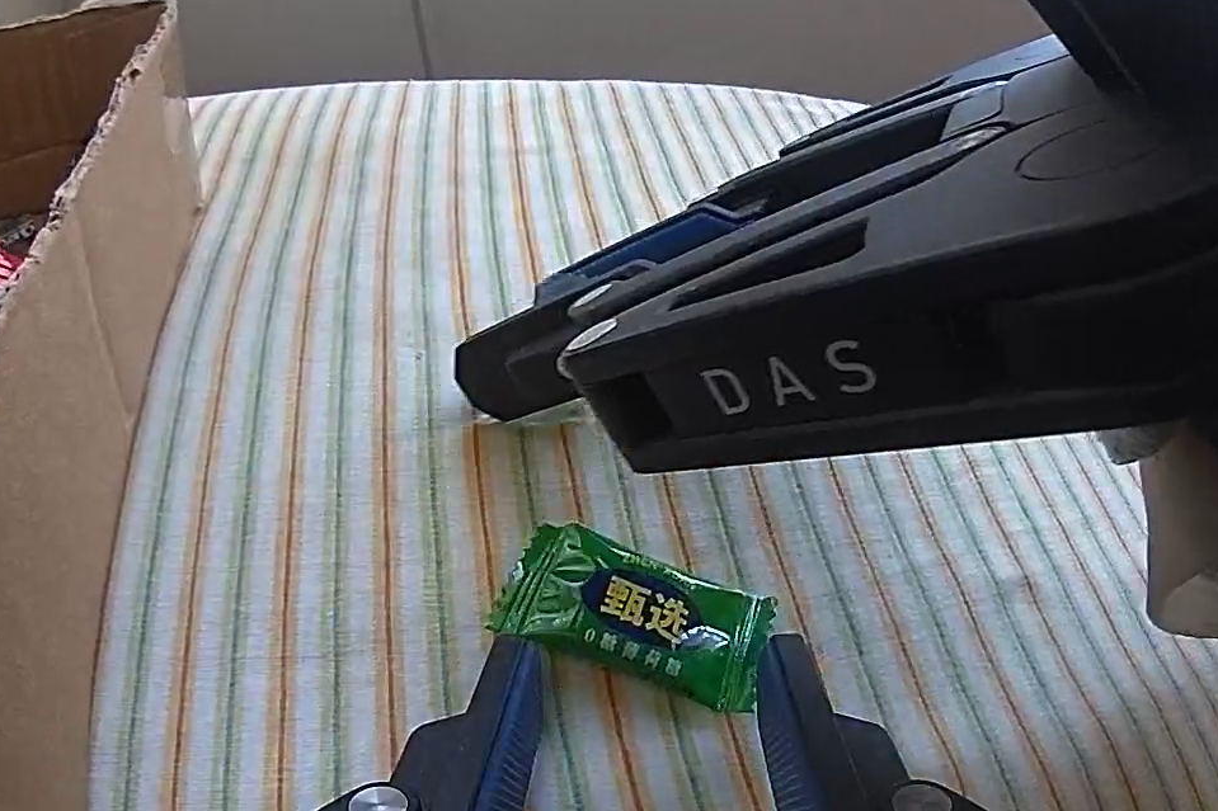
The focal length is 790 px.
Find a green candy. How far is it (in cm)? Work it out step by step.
Location: (634, 617)
Endpoints: (619, 669), (658, 561)
Size in the image = √((658 - 619)² + (669 - 561)²) = 115 px
True size ≈ 2.0 cm
Distance from the camera = focal length × true size / size in the image = 790 × 2.0 / 115 = 13.7 cm
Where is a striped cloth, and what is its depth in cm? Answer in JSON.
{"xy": [361, 325], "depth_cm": 17.3}
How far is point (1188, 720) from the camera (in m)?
0.141
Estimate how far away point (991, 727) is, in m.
0.135
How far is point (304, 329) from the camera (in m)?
0.169
